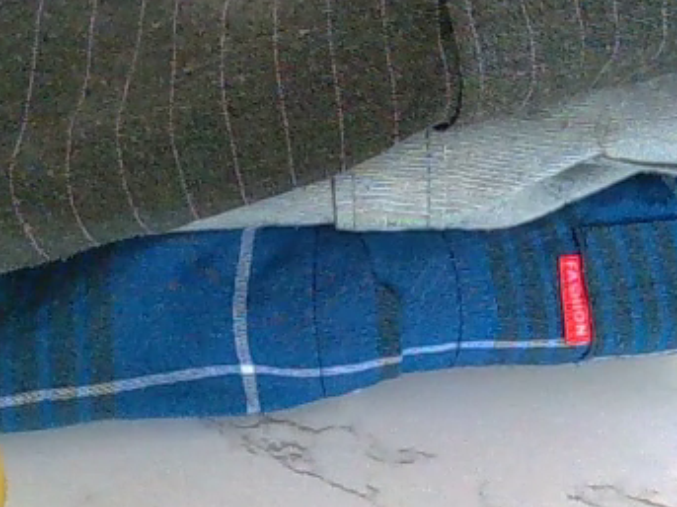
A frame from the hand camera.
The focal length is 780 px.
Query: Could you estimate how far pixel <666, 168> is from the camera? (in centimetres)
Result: 20.8
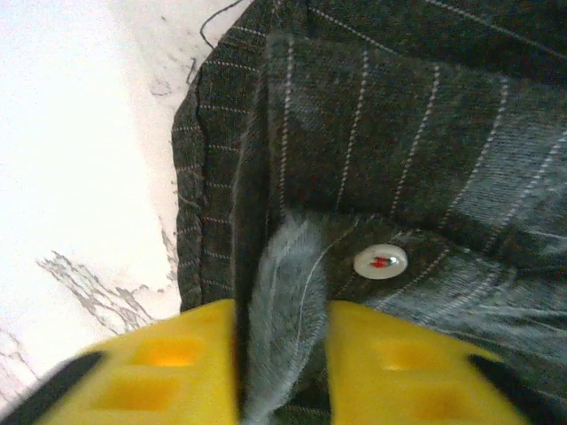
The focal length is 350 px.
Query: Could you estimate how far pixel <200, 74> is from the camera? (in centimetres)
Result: 9.7
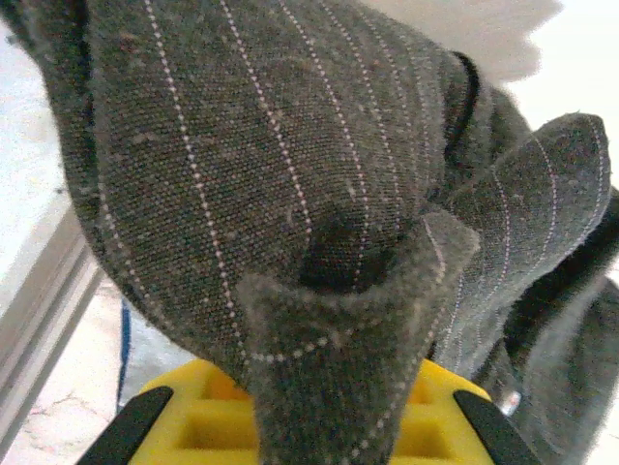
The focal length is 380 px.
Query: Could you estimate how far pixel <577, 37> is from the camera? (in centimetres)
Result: 22.2
